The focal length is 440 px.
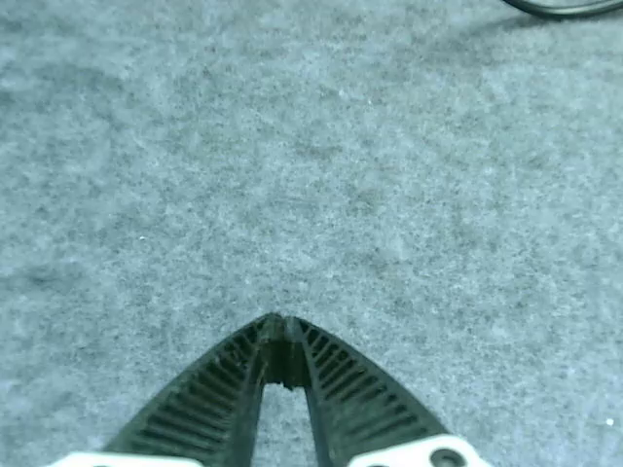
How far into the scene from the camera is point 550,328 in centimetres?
14.8

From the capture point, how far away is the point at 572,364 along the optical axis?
0.146 m

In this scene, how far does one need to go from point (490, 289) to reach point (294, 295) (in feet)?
0.218

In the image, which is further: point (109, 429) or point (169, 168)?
point (169, 168)

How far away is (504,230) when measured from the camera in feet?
0.507

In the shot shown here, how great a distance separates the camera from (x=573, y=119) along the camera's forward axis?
0.545ft

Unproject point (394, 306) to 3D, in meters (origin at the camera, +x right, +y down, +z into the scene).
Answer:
(0.024, 0.024, 0.146)

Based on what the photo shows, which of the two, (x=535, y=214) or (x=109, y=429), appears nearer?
(x=109, y=429)

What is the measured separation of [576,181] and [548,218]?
0.019 m

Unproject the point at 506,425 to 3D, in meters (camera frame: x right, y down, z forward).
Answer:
(0.059, 0.061, 0.140)

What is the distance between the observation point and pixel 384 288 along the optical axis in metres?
0.147

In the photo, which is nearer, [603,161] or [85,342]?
[85,342]

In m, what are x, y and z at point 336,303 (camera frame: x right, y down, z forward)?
(0.005, 0.023, 0.145)

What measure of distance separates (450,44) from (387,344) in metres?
0.115

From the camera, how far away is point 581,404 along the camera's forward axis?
0.144 m

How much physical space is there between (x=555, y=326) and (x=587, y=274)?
2.2 centimetres

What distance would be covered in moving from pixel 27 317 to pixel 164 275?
0.041 m

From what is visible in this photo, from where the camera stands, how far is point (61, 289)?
0.140 meters

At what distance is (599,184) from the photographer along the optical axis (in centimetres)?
16.1

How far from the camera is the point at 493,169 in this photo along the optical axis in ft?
0.522
